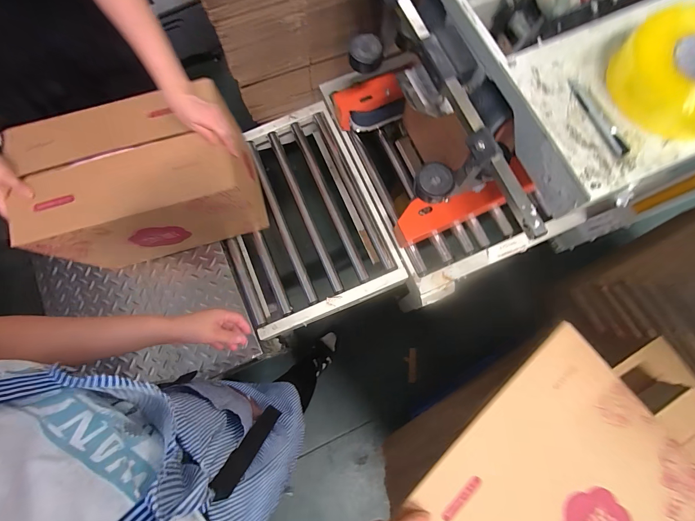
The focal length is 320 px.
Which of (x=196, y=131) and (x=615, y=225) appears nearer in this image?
(x=196, y=131)

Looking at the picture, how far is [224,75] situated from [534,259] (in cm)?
165.6

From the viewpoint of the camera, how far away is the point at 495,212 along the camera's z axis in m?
0.879

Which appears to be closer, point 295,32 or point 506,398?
point 506,398

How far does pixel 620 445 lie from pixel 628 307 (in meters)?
0.423

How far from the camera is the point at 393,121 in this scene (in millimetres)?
923

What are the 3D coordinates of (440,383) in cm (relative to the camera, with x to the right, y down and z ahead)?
(34.6, 45.9, 118.6)

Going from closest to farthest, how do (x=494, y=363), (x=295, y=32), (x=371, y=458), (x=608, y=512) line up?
(x=608, y=512) < (x=295, y=32) < (x=494, y=363) < (x=371, y=458)

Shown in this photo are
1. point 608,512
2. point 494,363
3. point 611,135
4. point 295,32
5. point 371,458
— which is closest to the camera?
point 611,135

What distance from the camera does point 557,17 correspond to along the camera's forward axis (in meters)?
0.512

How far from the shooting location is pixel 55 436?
0.243 meters

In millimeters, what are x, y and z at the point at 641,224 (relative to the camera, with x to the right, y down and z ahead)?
(1087, -132, 1173)

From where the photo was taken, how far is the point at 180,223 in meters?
0.703

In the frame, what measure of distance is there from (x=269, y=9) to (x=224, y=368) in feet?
3.139

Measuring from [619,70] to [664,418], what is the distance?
58.3cm

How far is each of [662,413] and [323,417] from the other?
38.65 inches

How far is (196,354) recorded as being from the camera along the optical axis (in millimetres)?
808

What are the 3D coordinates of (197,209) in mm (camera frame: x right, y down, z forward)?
(-313, -108, 665)

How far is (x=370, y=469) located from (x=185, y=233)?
3.458 ft

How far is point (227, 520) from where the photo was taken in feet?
1.367

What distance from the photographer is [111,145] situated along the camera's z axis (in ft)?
2.065

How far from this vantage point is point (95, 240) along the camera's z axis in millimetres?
665

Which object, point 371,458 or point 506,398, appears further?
point 371,458
